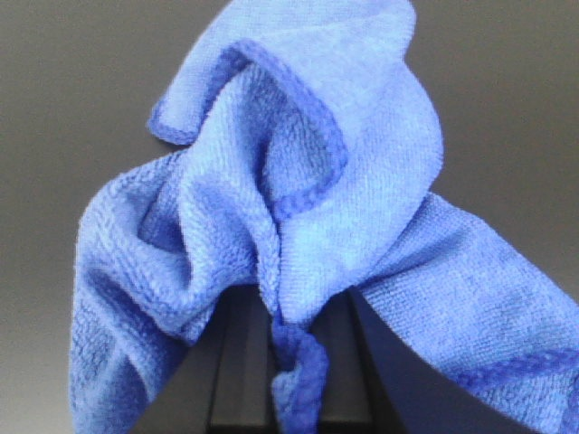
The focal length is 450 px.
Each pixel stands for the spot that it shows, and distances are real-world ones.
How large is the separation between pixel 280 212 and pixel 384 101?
4.7cm

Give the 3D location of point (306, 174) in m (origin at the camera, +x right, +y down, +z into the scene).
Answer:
(0.004, -0.007, 0.113)

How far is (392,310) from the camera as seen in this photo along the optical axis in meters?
0.131

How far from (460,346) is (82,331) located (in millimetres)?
107

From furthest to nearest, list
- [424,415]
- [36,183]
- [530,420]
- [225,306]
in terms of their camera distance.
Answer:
[36,183], [530,420], [225,306], [424,415]

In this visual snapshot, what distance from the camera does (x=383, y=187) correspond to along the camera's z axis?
0.397ft

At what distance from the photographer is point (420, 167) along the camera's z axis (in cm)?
13.1

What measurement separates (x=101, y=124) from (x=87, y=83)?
18mm

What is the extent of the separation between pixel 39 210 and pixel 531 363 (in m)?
0.162

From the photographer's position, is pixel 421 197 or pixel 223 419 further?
pixel 421 197

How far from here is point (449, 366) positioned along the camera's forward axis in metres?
0.130

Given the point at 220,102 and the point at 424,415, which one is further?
the point at 220,102

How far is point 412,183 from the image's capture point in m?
0.129

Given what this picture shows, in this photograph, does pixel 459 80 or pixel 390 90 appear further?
pixel 459 80

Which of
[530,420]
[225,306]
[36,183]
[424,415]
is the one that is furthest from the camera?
[36,183]

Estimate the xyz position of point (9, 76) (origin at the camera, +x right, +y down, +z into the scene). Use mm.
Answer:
(-104, -47, 168)

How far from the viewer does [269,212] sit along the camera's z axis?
0.111 meters

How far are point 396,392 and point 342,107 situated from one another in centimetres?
6.5

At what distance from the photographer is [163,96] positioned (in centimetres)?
16.0

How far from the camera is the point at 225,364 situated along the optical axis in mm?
84

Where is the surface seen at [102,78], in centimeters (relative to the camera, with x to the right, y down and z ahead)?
(-6.9, -4.6, 16.6)

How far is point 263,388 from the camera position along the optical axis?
0.259 ft

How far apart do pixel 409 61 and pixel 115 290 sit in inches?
4.83
